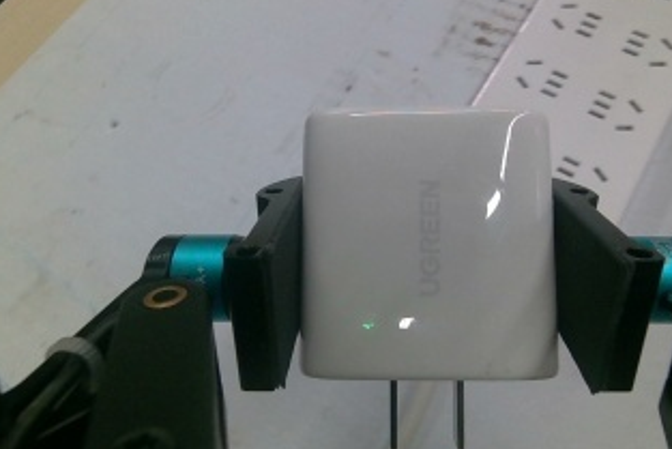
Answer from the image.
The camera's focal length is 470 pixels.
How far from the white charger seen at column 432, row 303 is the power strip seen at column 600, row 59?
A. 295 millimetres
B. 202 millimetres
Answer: B. 202 millimetres
